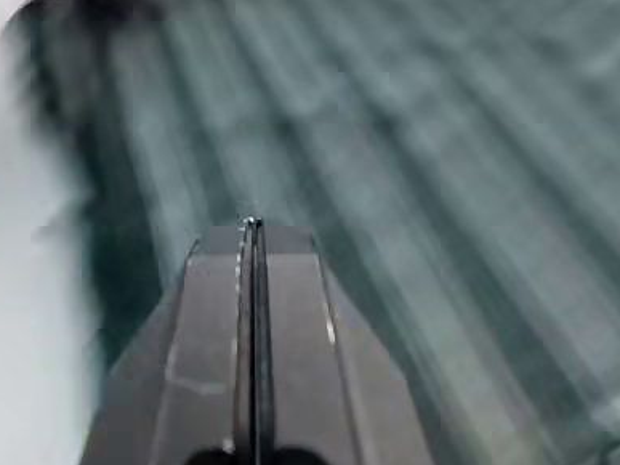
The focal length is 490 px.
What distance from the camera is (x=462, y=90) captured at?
8.44 inches

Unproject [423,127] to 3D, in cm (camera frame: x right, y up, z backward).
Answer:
(4.6, 4.3, -20.8)

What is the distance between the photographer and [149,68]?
260 millimetres

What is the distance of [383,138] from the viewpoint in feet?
0.683

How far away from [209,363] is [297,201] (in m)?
0.142

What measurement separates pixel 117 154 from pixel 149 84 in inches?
1.93

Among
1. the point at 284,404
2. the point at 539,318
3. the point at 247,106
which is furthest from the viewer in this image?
the point at 247,106

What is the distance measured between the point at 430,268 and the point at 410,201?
2.9 centimetres

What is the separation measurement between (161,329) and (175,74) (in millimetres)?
220

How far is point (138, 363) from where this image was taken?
0.193 ft

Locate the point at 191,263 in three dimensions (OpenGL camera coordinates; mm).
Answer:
(-18, -5, -72)

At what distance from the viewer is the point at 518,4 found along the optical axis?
0.236 meters

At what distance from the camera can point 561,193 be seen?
0.182m

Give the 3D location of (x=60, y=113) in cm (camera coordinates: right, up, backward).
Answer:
(-13.9, 6.7, -25.5)

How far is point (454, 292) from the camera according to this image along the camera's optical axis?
0.170m

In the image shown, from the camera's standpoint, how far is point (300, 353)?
6.2cm

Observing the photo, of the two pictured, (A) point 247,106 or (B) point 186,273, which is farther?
(A) point 247,106

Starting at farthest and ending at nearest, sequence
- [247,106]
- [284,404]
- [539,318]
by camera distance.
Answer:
[247,106]
[539,318]
[284,404]

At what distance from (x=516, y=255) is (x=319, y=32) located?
148 mm

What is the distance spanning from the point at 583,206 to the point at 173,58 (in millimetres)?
204

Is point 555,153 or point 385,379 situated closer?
point 385,379

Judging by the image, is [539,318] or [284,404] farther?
[539,318]

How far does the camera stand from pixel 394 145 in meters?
0.205
